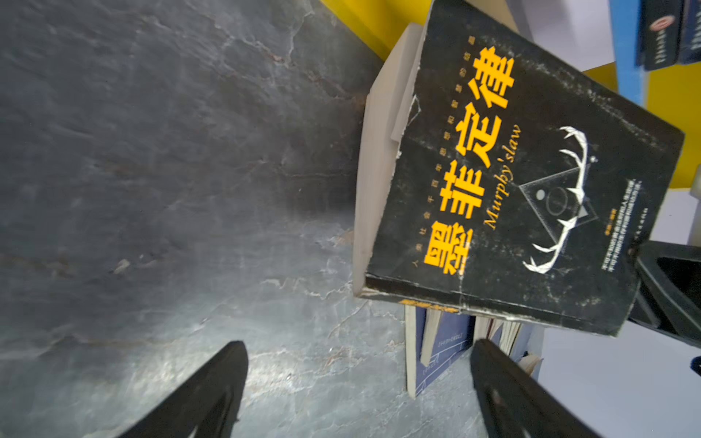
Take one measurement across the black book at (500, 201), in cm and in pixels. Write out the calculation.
Physical size ~ 14.4 cm
Endpoints: (465, 312), (548, 52)
Size in the image = sqrt((548 - 465)**2 + (312 - 52)**2) = 273 px
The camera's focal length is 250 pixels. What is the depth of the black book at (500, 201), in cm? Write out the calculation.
Depth = focal length * physical size / size in the image = 250 * 14.4 / 273 = 13.2 cm
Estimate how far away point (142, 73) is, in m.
0.112
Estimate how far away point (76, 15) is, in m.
0.099
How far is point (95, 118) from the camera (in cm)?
10.3
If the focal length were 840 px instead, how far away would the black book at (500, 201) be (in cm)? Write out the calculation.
Depth = focal length * physical size / size in the image = 840 * 14.4 / 273 = 44.3 cm
